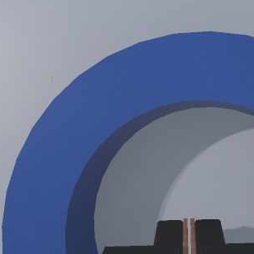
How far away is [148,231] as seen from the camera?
14.3cm

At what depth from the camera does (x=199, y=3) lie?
14.1 centimetres

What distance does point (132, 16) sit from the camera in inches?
5.78

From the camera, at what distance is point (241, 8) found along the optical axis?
137mm

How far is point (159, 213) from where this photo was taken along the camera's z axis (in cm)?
14.2

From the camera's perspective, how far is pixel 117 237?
0.145 metres
